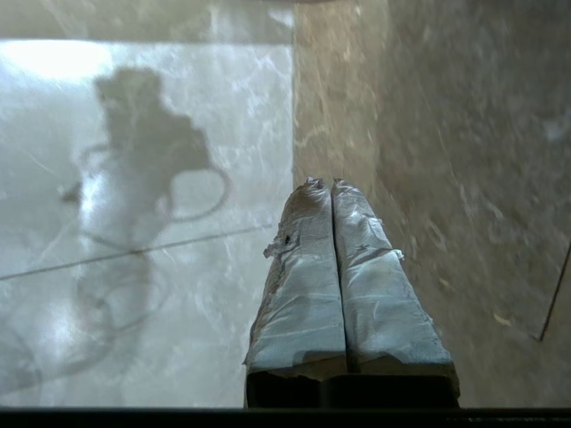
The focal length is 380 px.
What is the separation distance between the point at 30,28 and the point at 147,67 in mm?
132

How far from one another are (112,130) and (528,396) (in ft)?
1.83

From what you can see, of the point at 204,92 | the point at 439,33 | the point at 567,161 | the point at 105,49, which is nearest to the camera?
the point at 567,161

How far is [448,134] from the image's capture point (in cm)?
35.2

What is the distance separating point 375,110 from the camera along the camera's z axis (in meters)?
0.44

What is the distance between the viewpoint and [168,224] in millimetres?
603

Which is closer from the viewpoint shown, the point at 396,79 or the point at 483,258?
the point at 483,258

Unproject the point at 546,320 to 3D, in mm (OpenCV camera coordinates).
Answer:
(208, 85, 297)

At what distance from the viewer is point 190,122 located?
565mm

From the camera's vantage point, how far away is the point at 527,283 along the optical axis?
12.12 inches

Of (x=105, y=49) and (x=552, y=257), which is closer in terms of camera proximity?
(x=552, y=257)

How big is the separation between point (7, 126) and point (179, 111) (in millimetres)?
208

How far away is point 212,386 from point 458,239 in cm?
59.7

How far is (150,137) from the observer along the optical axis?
1.797 feet

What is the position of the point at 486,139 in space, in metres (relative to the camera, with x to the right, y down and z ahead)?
(0.169, -0.063, 0.317)

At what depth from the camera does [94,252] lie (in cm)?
56.8

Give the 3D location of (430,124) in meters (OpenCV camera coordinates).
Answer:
(0.141, -0.087, 0.369)

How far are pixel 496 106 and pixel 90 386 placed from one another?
0.71 metres

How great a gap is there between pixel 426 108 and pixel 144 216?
423mm

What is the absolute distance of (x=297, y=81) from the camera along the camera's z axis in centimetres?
59.4

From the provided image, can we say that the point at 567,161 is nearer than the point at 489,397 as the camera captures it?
Yes

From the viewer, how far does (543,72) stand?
0.871 ft

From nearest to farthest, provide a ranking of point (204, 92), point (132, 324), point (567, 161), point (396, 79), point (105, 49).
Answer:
point (567, 161)
point (396, 79)
point (105, 49)
point (204, 92)
point (132, 324)
